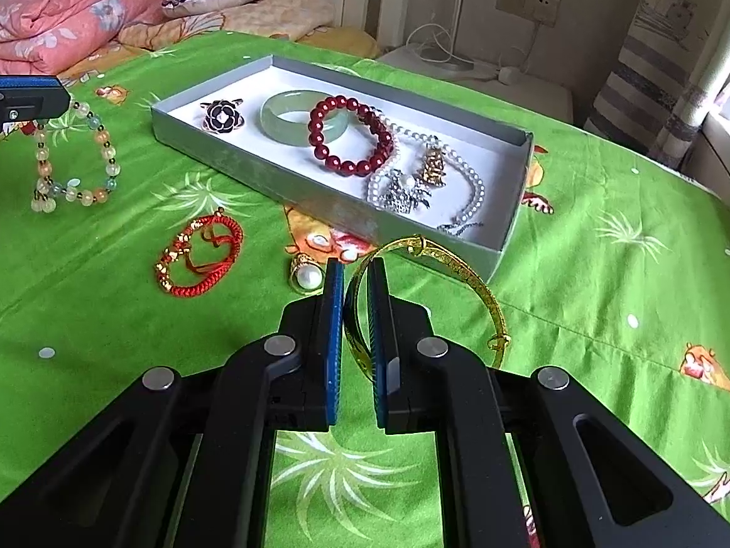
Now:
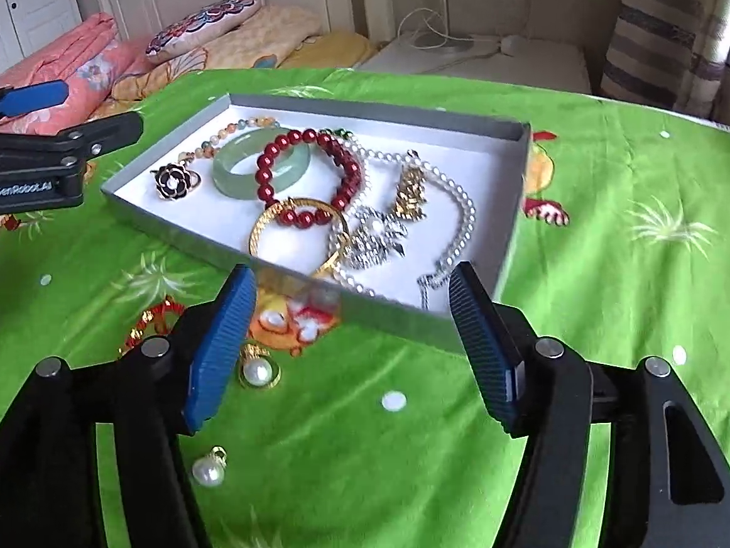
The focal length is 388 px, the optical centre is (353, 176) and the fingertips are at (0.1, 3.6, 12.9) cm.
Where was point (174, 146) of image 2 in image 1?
[222, 87]
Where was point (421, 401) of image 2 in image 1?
[443, 315]
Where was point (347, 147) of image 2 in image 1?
[382, 121]
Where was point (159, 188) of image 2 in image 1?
[208, 119]
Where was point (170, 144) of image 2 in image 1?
[218, 85]
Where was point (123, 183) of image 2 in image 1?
[171, 108]
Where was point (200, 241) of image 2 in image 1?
[247, 169]
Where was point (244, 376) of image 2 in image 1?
[297, 280]
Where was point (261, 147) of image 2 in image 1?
[313, 103]
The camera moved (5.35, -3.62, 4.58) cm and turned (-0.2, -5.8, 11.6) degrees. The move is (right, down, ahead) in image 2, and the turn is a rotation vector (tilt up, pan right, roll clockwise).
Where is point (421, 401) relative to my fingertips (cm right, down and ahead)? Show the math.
In image 1: (443, 315)
Lens distortion: too large to triangulate
Depth by eye ≈ 14.7 cm
Right of the camera ≈ 3.0 cm
Down from the camera ≈ 9.8 cm
Offset = (right, down, depth) - fingertips = (3.0, 9.8, 14.7) - (0.1, 3.6, 12.9) = (2.9, 6.2, 1.8) cm
Between the fingers? no
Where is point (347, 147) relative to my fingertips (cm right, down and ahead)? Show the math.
In image 1: (382, 121)
Lens distortion: small
Without the rotation = (382, 121) rotated by (0.2, 5.8, -11.6) degrees = (410, 110)
Disparity in x = 410 - 347 = 63 px
Pixels from centre = 410 - 353 = 57 px
Depth = (focal length × move right - pixels from centre × move ahead) / disparity = (388 × 5.35 - 57 × 4.58) / 63 = (2075.8 - 261.06) / 63 = 1814.74 / 63 = 28.8 cm
Right of the camera = (x - centre x) × depth / focal length = (347 - 353) × 28.8 / 388 = -0.4 cm
Down from the camera = (y - centre y) × depth / focal length = (147 - 176) × 28.8 / 388 = -2.2 cm
Offset = (right, down, depth) - fingertips = (-0.4, -2.2, 28.8) - (0.1, 3.6, 12.9) = (-0.5, -5.8, 15.9) cm
Between the fingers? no
